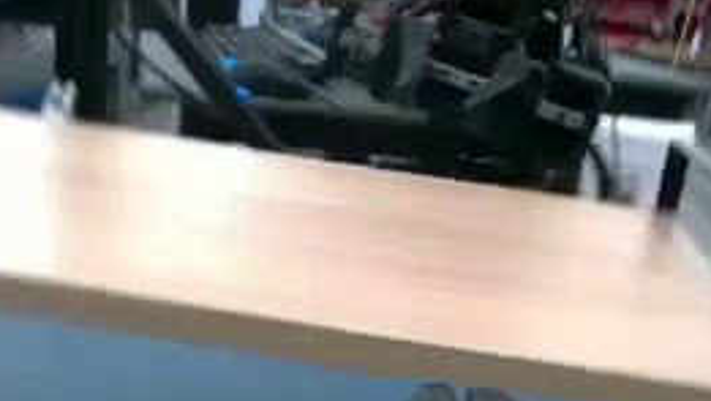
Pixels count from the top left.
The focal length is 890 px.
[request] If you measured straight from pixel [532, 47] to pixel [510, 290] with a ruler, what would you get, in inches? A rough figure will do.
[reply] 14 inches
[request] Who is nearer to the camera, pixel [486, 339] or pixel [121, 347]?
[reply] Pixel [486, 339]
[request] depth from camera for pixel [232, 276]
Answer in inches. A rough figure will do.
[reply] 11 inches
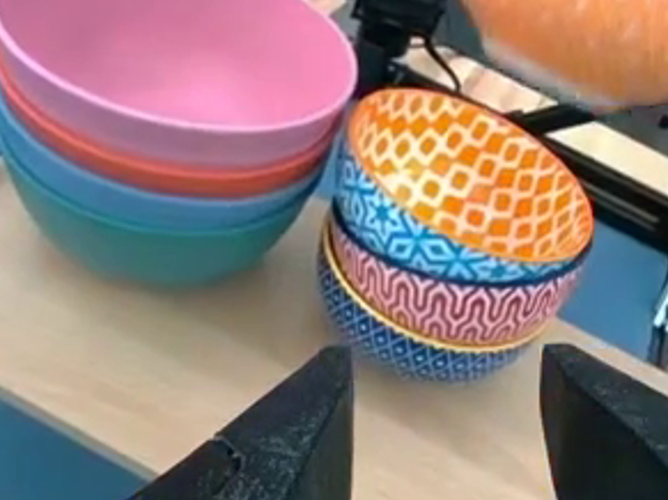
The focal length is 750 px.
[request] If you measured straight from pixel [290, 466] to pixel [416, 370] with a ruler, what would you get, in inches? A rough figure will do.
[reply] 11 inches
[request] Who is nearer to the camera, pixel [455, 129] or pixel [290, 466]?
[reply] Pixel [290, 466]
[request] depth from camera for pixel [552, 356]
Answer in inches. A rough figure will do.
[reply] 4 inches
